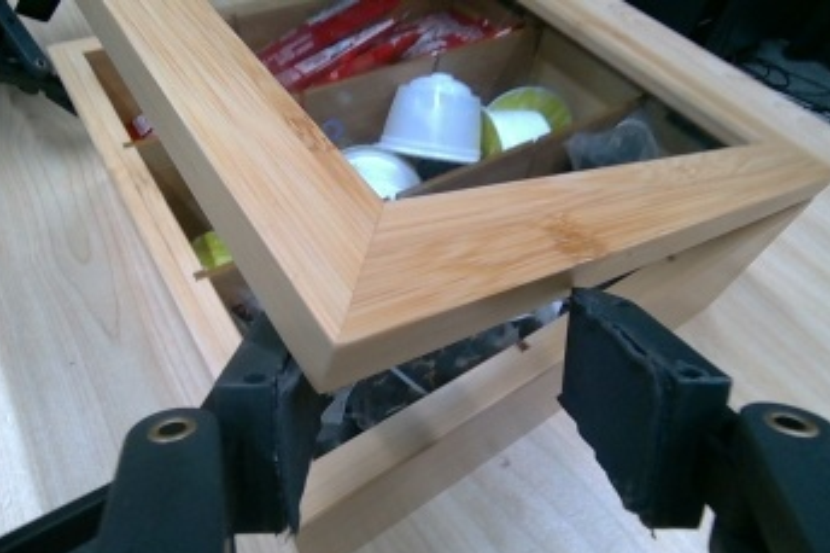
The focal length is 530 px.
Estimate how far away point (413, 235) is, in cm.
9.1
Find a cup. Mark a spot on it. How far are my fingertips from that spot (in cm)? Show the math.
Where the fingertips would meet: pixel (441, 320), depth ≈ 11.2 cm
Cup: pixel (433, 121), depth ≈ 22.1 cm
Forward = object depth - fingertip depth = 22.1 - 11.2 = 10.9 cm
Right of the fingertips ≈ 0.5 cm
Down from the fingertips ≈ -7.7 cm
Straight-line distance = sqrt(forward^2 + right^2 + down^2) = sqrt(10.9^2 + 0.5^2 + (-7.7)^2) = 13.4 cm
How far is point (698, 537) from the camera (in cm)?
19.7
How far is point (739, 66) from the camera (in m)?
1.704
